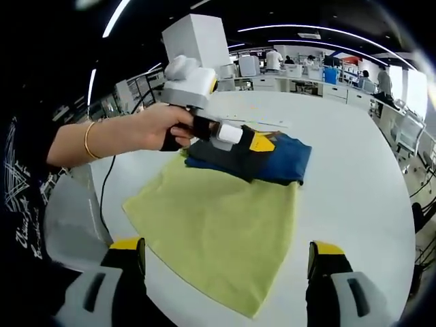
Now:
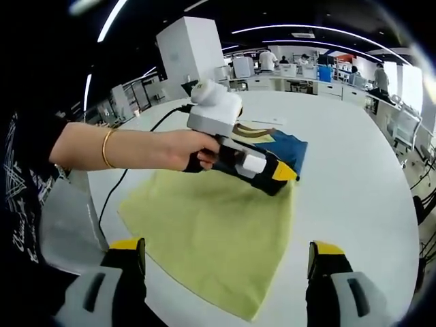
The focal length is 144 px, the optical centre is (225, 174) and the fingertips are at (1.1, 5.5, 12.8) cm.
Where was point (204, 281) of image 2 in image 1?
[209, 280]
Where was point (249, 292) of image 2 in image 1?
[252, 291]
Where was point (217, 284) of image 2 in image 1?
[222, 283]
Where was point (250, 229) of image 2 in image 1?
[254, 231]
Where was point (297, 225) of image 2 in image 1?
[299, 228]
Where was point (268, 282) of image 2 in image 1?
[269, 282]
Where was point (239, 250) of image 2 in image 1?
[243, 250]
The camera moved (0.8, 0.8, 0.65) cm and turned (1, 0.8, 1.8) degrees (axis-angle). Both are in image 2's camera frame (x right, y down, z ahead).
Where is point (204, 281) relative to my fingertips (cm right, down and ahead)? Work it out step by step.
Match in image 1: (209, 280)
Lens distortion: too large to triangulate
Estimated depth ≈ 15.1 cm
Right of the camera ≈ -2.8 cm
Down from the camera ≈ 14.2 cm
Offset = (right, down, depth) − fingertips = (-2.8, 14.2, 15.1) − (1.1, 5.5, 12.8) = (-3.9, 8.7, 2.3) cm
Between the fingers? no
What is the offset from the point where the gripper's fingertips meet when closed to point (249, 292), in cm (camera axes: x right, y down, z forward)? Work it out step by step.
Match in image 1: (252, 291)
Lens distortion: too large to triangulate
Estimated depth ≈ 12.9 cm
Right of the camera ≈ 3.0 cm
Down from the camera ≈ 14.3 cm
Offset = (right, down, depth) − fingertips = (3.0, 14.3, 12.9) − (1.1, 5.5, 12.8) = (1.9, 8.8, 0.1) cm
Between the fingers? no
